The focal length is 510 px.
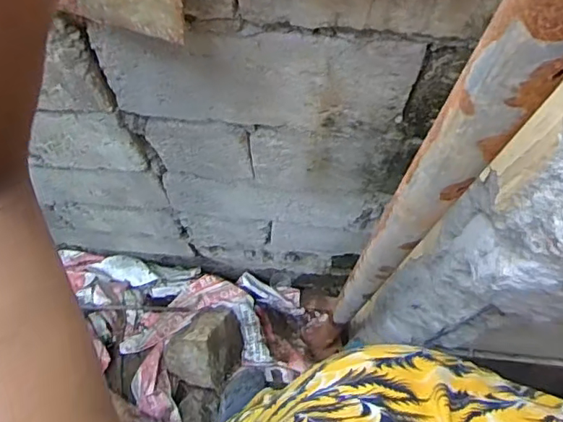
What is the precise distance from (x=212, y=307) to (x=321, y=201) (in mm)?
745

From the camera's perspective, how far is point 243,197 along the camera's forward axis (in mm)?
1039

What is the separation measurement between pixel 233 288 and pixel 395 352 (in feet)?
3.848

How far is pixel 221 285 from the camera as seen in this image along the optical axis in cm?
161.2

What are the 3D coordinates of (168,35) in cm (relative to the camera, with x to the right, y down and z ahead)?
(-11.3, -17.6, 51.6)

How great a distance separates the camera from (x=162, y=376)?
149.8 cm

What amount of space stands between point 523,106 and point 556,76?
0.025 metres

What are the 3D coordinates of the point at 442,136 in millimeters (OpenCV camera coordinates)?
(106, -49, 338)

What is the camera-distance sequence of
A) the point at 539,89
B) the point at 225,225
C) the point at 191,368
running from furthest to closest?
the point at 191,368, the point at 225,225, the point at 539,89

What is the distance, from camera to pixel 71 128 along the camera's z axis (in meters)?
0.808

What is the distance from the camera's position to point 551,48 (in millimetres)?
231

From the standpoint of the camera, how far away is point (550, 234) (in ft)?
1.729

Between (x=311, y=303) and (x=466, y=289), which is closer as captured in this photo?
(x=466, y=289)

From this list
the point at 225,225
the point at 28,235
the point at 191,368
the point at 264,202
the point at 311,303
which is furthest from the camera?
the point at 311,303

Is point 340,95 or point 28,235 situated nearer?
point 28,235

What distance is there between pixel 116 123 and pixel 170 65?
0.568 ft

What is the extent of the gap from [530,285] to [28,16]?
1.896 ft

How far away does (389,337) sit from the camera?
120.6 centimetres

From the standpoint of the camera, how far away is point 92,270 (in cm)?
158.8

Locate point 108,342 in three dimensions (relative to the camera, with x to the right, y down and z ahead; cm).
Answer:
(-53.7, 40.6, 159.2)

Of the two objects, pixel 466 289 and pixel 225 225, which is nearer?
pixel 466 289

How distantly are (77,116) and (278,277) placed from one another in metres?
0.959

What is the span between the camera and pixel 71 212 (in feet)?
4.001
